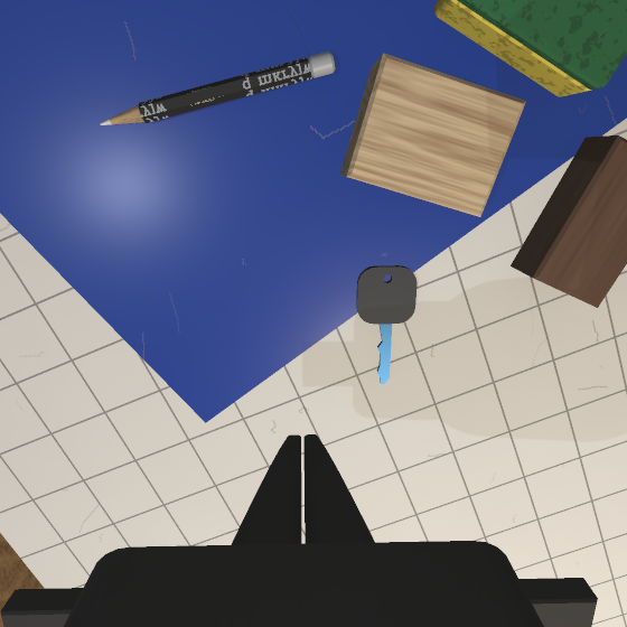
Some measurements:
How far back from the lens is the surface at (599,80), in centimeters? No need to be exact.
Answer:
17 centimeters
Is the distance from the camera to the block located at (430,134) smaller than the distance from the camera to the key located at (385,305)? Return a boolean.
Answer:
true
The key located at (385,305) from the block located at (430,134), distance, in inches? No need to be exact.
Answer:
3 inches
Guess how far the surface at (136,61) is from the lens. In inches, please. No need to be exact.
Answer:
7 inches
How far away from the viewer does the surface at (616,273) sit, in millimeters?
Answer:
196 millimeters
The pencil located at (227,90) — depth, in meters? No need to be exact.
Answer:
0.19 meters
